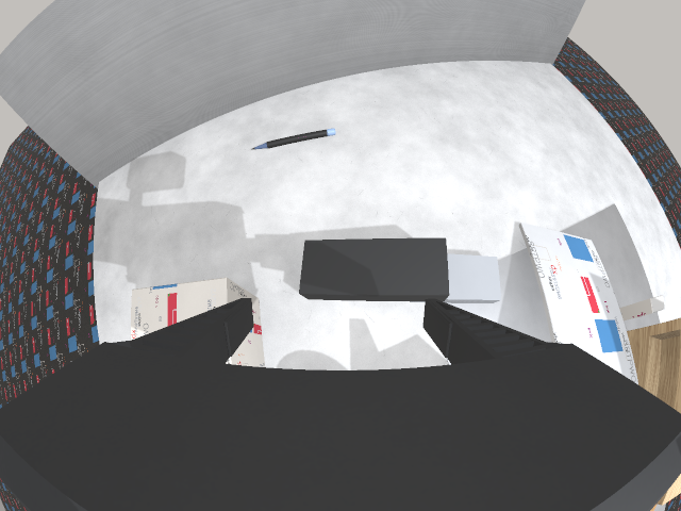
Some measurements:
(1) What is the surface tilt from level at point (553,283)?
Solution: 19 degrees
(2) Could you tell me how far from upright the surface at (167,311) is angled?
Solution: 90 degrees
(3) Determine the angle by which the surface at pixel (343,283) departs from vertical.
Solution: 79 degrees
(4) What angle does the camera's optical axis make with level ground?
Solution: 70 degrees
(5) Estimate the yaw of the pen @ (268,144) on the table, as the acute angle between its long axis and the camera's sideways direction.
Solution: 12 degrees
